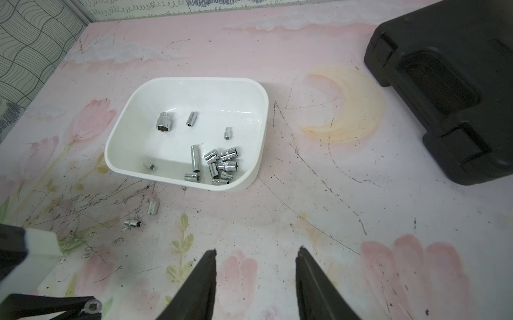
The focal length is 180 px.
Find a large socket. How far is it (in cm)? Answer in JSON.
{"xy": [164, 123], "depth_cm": 33.5}
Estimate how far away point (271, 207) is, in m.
0.263
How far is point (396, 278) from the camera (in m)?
0.205
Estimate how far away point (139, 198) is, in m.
0.311
